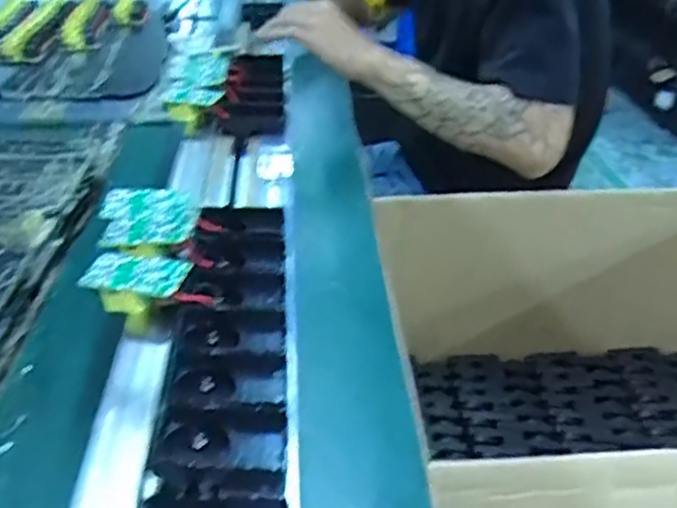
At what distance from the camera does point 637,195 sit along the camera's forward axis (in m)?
0.821

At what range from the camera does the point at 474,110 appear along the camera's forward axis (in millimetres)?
781

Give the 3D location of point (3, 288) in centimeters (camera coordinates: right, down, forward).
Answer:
(-24.2, 2.5, 49.2)

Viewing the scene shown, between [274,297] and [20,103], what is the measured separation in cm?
60.9

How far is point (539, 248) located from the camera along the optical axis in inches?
33.03

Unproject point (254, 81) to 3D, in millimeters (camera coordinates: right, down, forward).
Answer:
(-97, -199, 790)

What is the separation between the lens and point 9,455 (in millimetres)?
429

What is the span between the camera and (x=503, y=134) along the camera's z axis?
0.774 meters

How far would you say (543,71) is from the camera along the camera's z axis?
769mm

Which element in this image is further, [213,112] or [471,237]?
[471,237]

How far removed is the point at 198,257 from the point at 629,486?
34.6cm

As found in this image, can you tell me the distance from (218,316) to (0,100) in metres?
0.631

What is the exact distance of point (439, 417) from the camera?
0.836m

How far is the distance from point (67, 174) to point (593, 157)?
250.4 centimetres

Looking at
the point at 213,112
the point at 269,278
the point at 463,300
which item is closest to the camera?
the point at 269,278

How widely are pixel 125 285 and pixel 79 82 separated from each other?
592 mm

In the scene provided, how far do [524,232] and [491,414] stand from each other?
227mm

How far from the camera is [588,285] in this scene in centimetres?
87.3

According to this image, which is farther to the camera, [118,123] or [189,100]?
[118,123]

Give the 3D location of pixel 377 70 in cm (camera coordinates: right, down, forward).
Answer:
(4.6, -21.7, 80.8)

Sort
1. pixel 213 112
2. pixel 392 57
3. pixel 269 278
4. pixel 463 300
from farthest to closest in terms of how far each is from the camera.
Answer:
pixel 463 300, pixel 392 57, pixel 213 112, pixel 269 278

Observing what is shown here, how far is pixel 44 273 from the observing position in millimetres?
576
